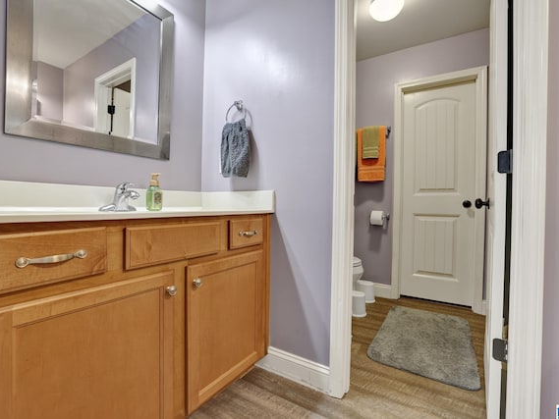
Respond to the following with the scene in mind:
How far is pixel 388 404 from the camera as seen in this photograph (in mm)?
1250

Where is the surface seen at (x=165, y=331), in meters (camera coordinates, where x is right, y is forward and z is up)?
(-0.39, 0.96, -0.41)

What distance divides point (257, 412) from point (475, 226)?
2225 millimetres

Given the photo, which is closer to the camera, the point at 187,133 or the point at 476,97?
the point at 187,133

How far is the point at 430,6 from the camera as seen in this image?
2080 mm

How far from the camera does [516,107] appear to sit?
93 cm

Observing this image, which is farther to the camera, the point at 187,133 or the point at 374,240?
the point at 374,240

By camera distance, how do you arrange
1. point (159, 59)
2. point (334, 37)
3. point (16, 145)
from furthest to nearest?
1. point (159, 59)
2. point (334, 37)
3. point (16, 145)

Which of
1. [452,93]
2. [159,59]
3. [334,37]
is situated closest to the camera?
[334,37]

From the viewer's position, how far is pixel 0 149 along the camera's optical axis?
1.07 metres

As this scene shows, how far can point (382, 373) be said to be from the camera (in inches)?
58.3

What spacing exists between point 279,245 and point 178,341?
0.67 metres

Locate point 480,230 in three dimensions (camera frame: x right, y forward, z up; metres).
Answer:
(1.67, 2.35, -0.17)

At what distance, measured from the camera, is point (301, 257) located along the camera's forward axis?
143cm

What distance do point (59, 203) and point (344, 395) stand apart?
5.00 ft

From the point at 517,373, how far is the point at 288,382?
935 millimetres

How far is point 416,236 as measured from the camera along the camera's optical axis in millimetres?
2662

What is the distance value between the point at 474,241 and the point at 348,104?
1866 millimetres

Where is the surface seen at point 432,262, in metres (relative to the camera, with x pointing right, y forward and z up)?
(1.40, 2.59, -0.48)

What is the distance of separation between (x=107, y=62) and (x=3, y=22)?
0.38 meters

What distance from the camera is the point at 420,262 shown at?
8.68 feet

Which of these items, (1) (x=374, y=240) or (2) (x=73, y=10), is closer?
(2) (x=73, y=10)

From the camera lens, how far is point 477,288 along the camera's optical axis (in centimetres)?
235
